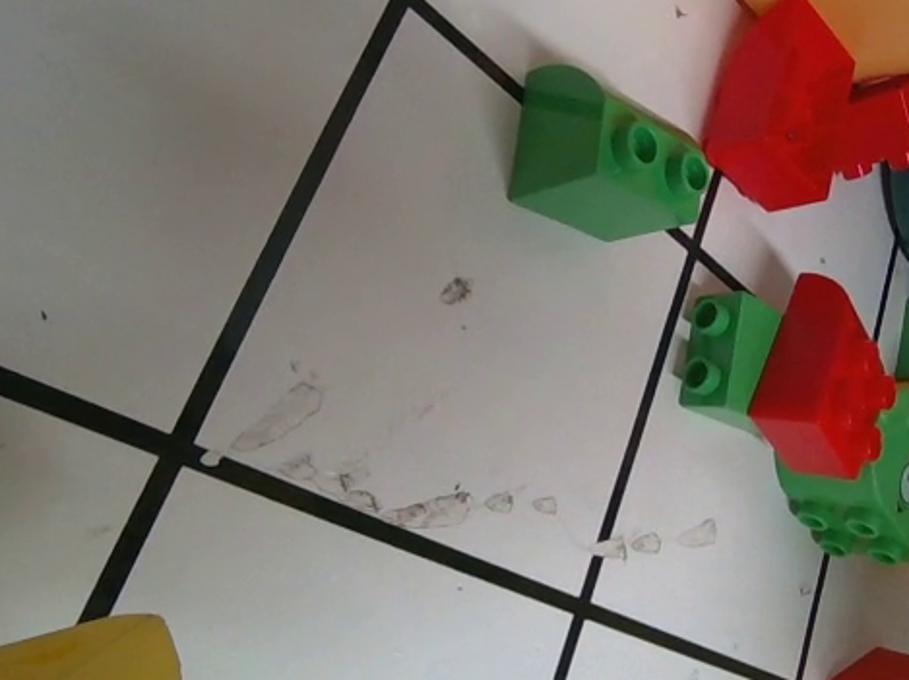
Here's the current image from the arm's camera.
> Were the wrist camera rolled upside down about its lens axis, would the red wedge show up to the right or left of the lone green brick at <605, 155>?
left
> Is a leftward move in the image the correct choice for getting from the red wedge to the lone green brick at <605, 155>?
yes
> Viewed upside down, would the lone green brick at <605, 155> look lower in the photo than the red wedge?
yes
